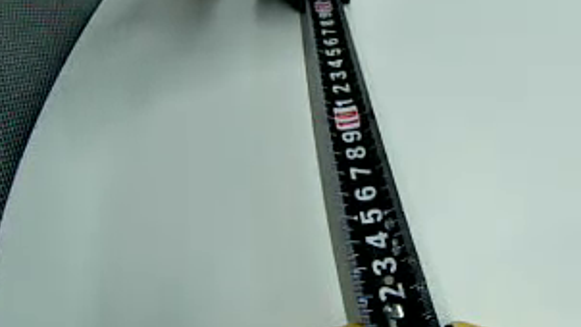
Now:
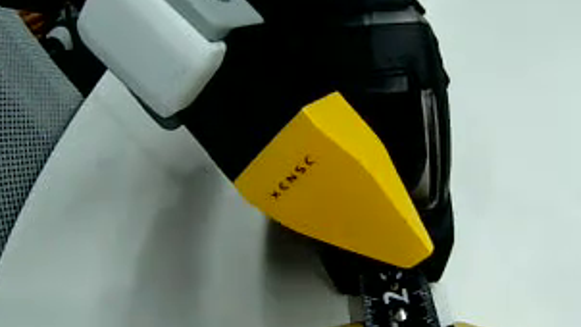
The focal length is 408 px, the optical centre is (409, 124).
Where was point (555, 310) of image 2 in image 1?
[419, 19]
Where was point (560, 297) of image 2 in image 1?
[423, 14]
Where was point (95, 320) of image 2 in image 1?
[146, 59]
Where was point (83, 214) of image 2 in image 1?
[132, 24]
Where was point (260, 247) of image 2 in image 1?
[252, 9]
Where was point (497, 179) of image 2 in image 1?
out of view
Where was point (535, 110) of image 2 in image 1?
out of view
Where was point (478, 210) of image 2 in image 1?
out of view
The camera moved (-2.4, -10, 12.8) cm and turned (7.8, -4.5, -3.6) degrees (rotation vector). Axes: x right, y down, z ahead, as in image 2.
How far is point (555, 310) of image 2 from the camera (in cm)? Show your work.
Same point in image 1: (419, 19)
Lens distortion: too large to triangulate
Estimated depth ≈ 13.3 cm
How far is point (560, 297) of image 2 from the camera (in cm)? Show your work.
Same point in image 1: (423, 14)
Lens distortion: too large to triangulate
Estimated depth ≈ 13.7 cm
